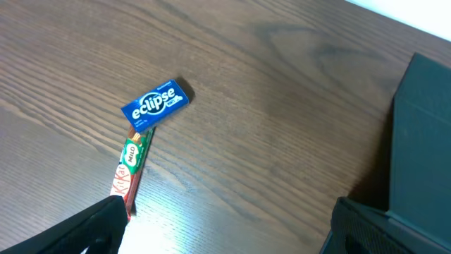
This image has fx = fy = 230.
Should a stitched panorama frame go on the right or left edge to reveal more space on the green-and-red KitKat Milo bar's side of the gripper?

left

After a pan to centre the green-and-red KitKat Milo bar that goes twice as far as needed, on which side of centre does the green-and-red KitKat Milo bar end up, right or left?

right

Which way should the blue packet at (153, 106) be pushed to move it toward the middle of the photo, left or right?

right

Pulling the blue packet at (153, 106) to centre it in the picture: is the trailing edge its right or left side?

left

